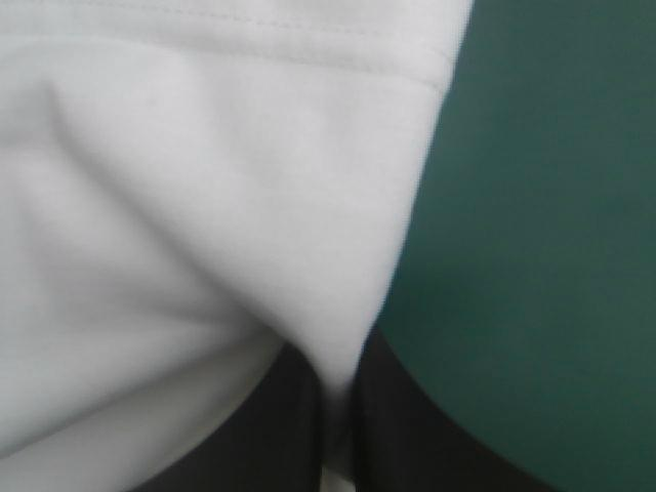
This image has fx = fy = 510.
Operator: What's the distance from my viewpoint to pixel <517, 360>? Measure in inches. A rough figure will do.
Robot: Roughly 7 in.
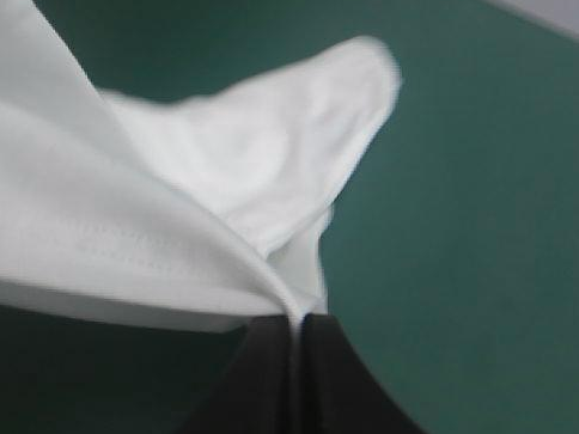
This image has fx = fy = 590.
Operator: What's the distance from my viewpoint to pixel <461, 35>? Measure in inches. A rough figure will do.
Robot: Roughly 18 in.
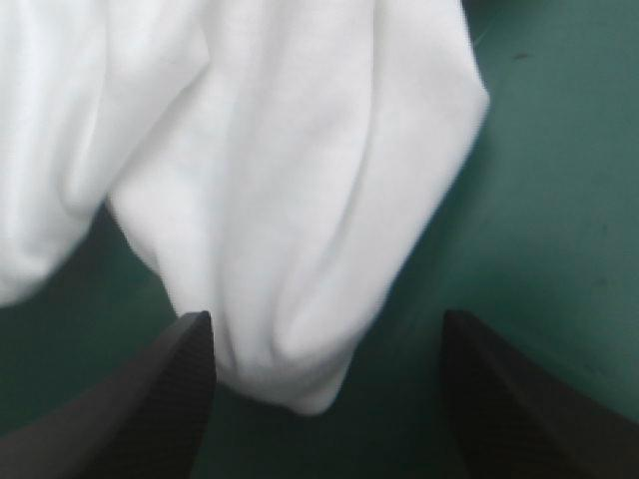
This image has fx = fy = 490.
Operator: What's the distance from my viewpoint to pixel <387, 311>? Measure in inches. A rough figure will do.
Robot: Roughly 5 in.
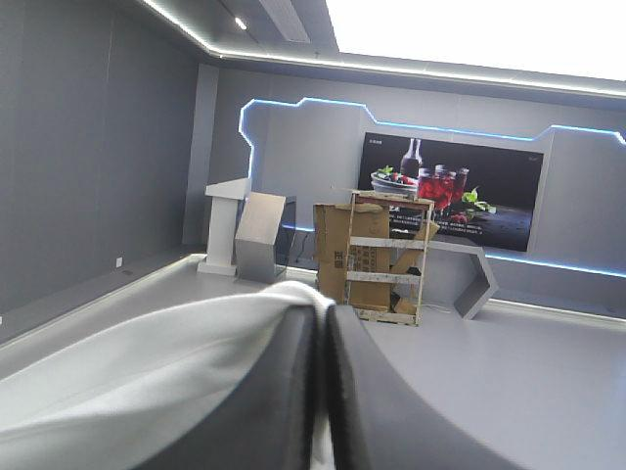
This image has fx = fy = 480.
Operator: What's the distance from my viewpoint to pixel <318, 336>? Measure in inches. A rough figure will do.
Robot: Roughly 4 in.
